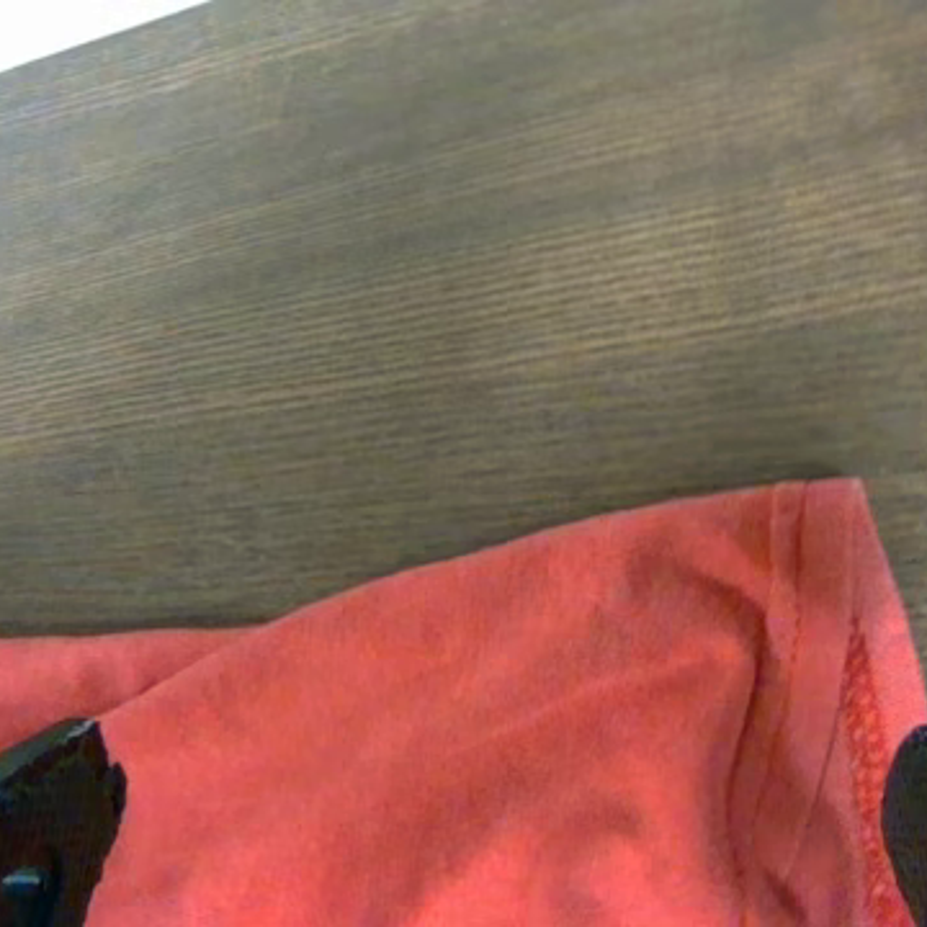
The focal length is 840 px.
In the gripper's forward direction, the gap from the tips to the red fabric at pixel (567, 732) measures 5 cm.
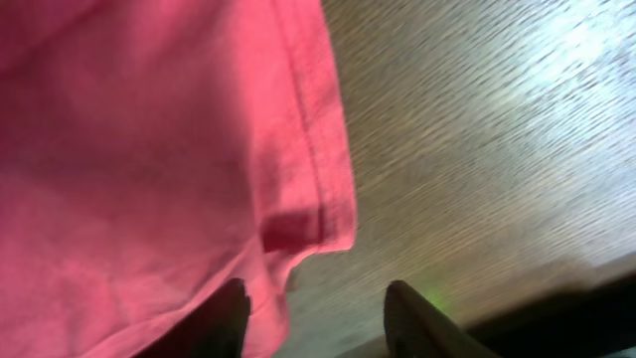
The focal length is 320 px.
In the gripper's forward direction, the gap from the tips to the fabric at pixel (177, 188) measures 5 cm.
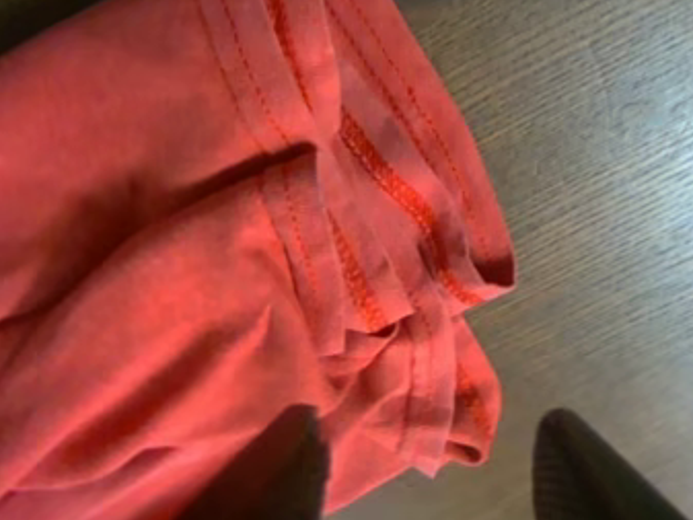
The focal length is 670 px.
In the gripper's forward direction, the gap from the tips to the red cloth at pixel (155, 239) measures 7 cm.
